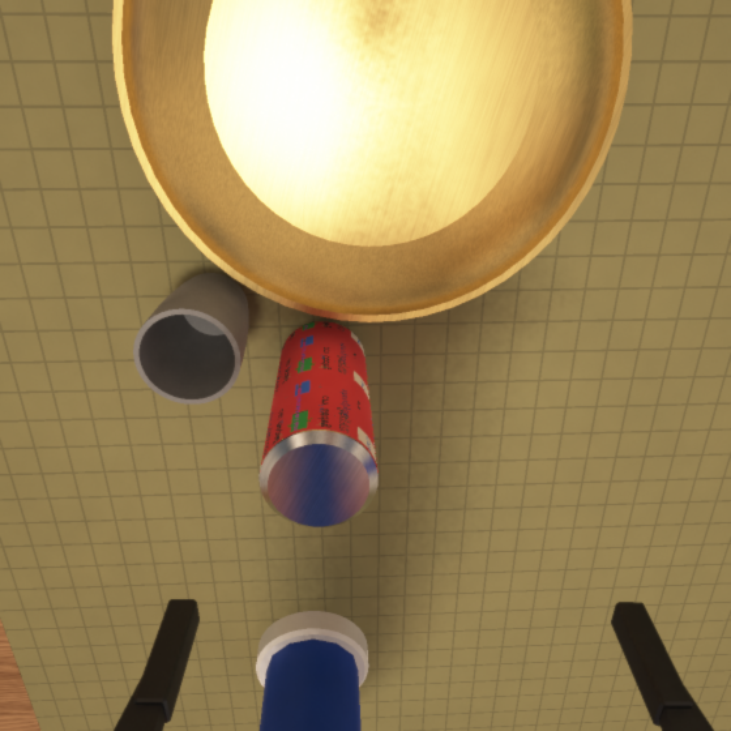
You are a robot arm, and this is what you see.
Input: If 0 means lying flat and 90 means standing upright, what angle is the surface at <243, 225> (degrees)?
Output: 28
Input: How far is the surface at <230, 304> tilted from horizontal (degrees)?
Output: 87
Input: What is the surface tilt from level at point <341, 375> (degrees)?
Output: 90
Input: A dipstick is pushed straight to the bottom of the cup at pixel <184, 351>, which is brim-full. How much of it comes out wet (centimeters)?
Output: 7
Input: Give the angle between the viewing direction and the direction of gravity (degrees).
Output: 26
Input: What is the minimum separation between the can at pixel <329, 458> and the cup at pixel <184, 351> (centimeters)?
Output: 2
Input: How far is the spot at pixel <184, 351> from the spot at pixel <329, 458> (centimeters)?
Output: 13
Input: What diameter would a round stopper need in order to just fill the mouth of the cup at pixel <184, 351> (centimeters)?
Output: 5
